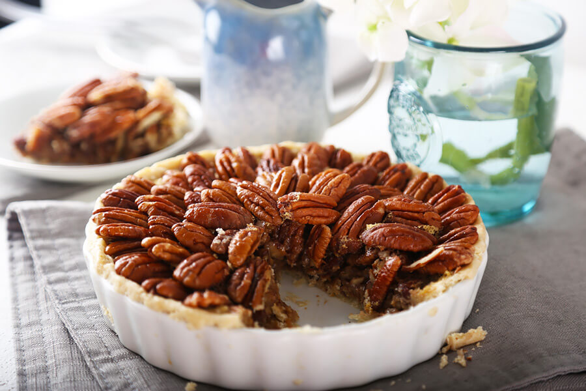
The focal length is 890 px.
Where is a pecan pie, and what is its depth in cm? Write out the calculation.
Position in the image: (280, 227)
Endpoints: (88, 234), (485, 231)
Span in the image = √((485 − 88)² + (234 − 231)²) = 397 px
Actual span ≈ 18.5 cm
Depth = focal length × actual span / span in the image = 890 × 18.5 / 397 = 41.5 cm
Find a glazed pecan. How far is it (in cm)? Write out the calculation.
Position in the image: (398, 237)
Endpoints: (361, 234), (435, 241)
Span in the image = √((435 − 361)² + (241 − 234)²) = 74 px
Actual span ≈ 3.3 cm
Depth = focal length × actual span / span in the image = 890 × 3.3 / 74 = 39.7 cm
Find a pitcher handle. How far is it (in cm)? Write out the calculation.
Position in the image: (361, 96)
Endpoints: (331, 125), (384, 63)
Span in the image = √((384 − 331)² + (125 − 63)²) = 82 px
Actual span ≈ 5.0 cm
Depth = focal length × actual span / span in the image = 890 × 5.0 / 82 = 54.3 cm
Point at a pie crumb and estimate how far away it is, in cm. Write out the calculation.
Position in the image: (463, 339)
Endpoints: (440, 350), (486, 331)
Span in the image = √((486 − 440)² + (350 − 331)²) = 50 px
Actual span ≈ 2.2 cm
Depth = focal length × actual span / span in the image = 890 × 2.2 / 50 = 39.2 cm
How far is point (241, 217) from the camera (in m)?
0.409
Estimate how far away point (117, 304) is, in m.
0.379
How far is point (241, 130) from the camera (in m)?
0.530
